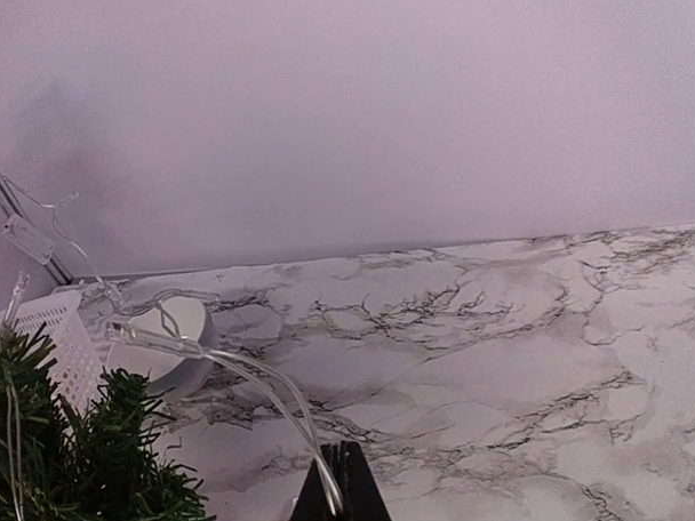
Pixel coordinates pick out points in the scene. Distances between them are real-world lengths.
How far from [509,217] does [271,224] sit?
274 mm

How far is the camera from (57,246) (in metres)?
0.649

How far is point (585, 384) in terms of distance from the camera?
248mm

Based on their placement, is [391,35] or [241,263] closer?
[391,35]

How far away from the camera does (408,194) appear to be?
39.7cm

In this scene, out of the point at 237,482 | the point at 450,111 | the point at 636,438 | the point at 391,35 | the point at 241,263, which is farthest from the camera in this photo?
the point at 241,263

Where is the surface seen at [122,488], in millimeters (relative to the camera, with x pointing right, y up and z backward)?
(-80, -83, -109)

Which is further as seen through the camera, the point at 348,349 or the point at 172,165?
the point at 172,165

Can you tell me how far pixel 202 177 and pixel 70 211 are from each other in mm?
328

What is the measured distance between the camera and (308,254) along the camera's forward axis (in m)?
0.485

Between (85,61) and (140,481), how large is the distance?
47.7cm

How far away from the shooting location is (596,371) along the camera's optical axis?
252 mm

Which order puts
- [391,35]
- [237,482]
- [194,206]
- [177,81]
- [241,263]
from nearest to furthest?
1. [237,482]
2. [391,35]
3. [177,81]
4. [194,206]
5. [241,263]

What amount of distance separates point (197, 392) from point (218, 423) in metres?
0.052

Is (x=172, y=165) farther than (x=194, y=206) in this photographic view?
No

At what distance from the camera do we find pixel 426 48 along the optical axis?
11.58 inches

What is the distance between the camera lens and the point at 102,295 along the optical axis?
1.886 ft

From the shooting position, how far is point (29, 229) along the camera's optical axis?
2.034ft

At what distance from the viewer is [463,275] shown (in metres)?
0.376

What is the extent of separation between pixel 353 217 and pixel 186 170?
0.212 m

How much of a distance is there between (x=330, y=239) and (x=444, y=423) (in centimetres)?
26.0

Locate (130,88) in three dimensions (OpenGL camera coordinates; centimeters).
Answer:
(-25.1, 20.1, -38.1)

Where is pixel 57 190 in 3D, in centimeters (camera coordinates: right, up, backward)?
(-48.9, 12.0, -53.4)
